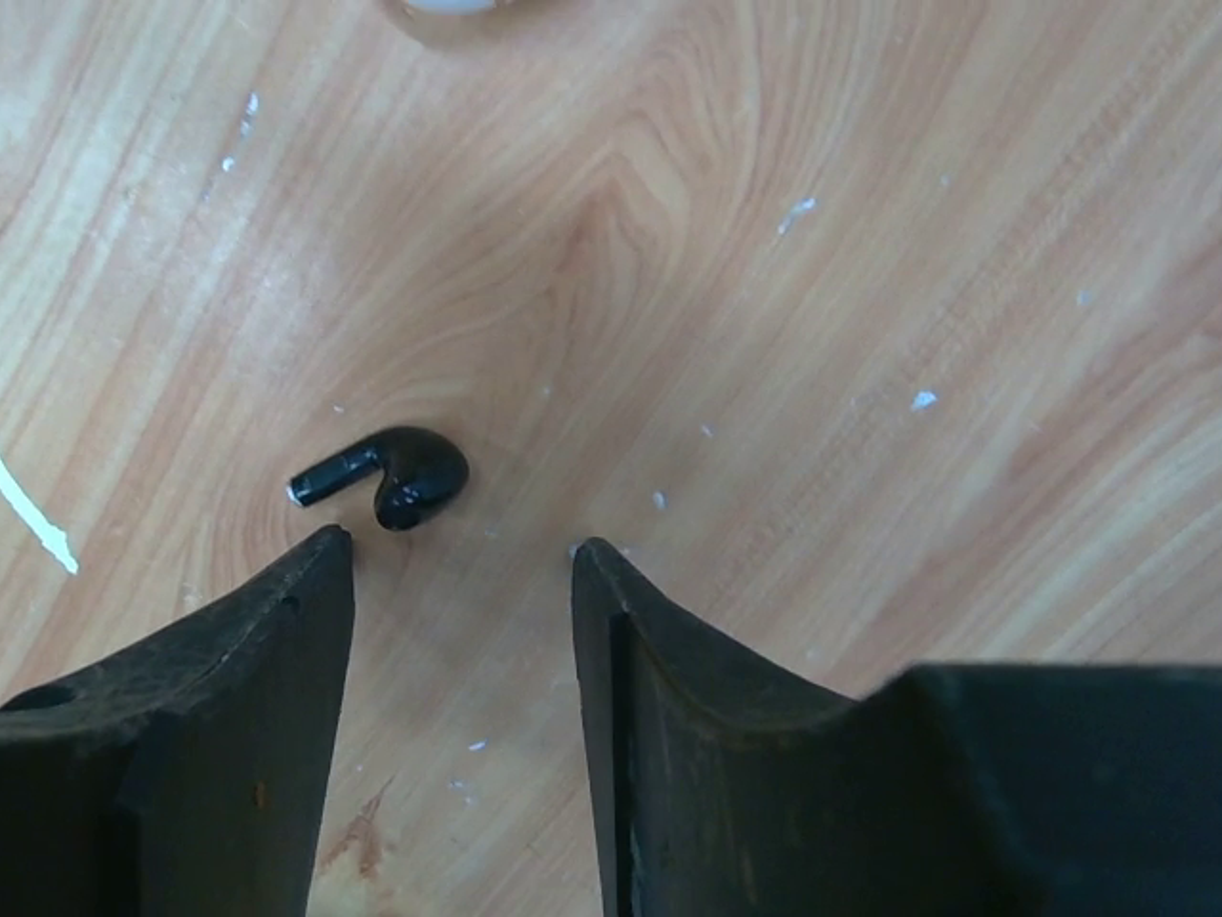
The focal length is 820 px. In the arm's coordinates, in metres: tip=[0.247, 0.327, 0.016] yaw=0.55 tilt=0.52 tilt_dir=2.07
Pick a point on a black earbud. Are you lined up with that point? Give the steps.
Black earbud: at (419, 459)
Where the gripper would land: (459, 546)
Error right in the image ~ -0.006 m
Error up in the image ~ 0.019 m
Image right, in the arm's axes = (cos(yaw), sin(yaw)) = (cos(0.55), sin(0.55)) = (0.853, 0.523)
Image up, in the arm's axes = (-sin(yaw), cos(yaw)) = (-0.523, 0.853)
Move = error right * image right + error up * image up = -0.006 * (0.853, 0.523) + 0.019 * (-0.523, 0.853) = (-0.015, 0.013) m
Target = tip + move = (0.247, 0.327) + (-0.015, 0.013) = (0.232, 0.340) m
Distance to move = sqrt((-0.015)**2 + 0.013**2) = 0.01985 m
Lined up (within 0.02 m)? 0.01985 < 0.02, so yes
